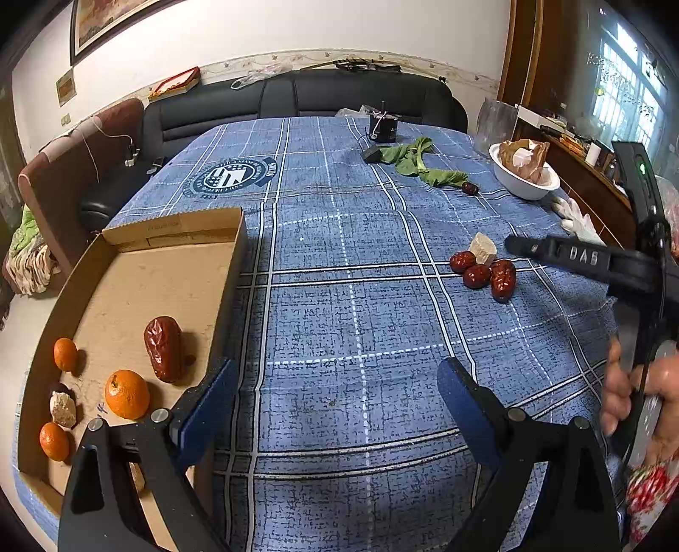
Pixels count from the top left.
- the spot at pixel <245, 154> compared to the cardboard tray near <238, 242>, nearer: The cardboard tray near <238, 242>.
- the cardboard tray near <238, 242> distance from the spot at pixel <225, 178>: 21.0 centimeters.
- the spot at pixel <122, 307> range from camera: 18.7 centimeters.
